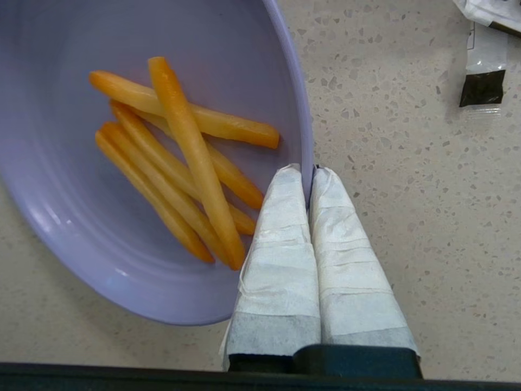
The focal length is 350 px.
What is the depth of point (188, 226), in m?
0.197
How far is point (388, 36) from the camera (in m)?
0.169
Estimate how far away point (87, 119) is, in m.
0.209
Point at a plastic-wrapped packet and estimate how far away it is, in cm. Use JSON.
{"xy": [487, 42], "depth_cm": 16.2}
